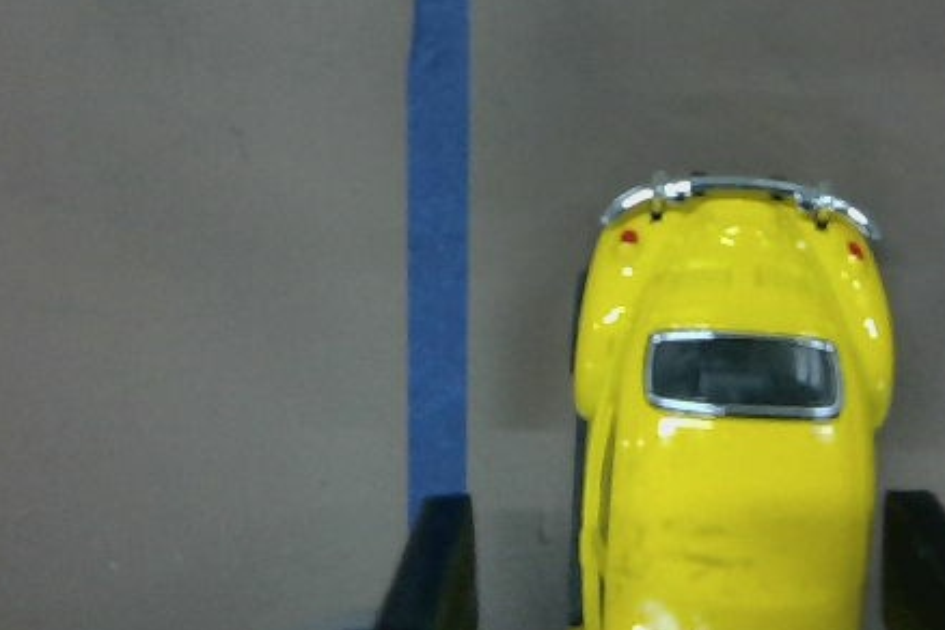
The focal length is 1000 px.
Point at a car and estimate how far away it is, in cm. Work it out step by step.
Location: (734, 335)
Endpoints: (584, 433), (873, 445)
Apparent size = sqrt((873 - 584)^2 + (445 - 433)^2) = 289 px
Real size ≈ 4.0 cm
Depth = focal length * real size / apparent size = 1000 * 4.0 / 289 = 13.8 cm
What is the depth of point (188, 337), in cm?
17.1
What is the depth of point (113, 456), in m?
0.175
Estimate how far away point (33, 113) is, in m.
0.166
